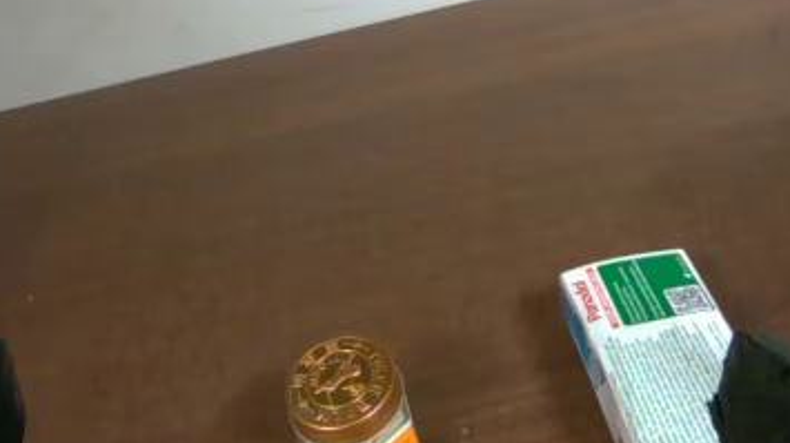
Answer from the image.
gripper translation to the gold lid at (346, 381) ... left: 0.010 m, then down: 0.113 m, then forward: 0.107 m
the box at (648, 326) horizontal offset from tool tip ... right: 0.100 m
the box at (648, 326) forward separation from the jaw tips along the gripper's pointing direction ... 0.132 m
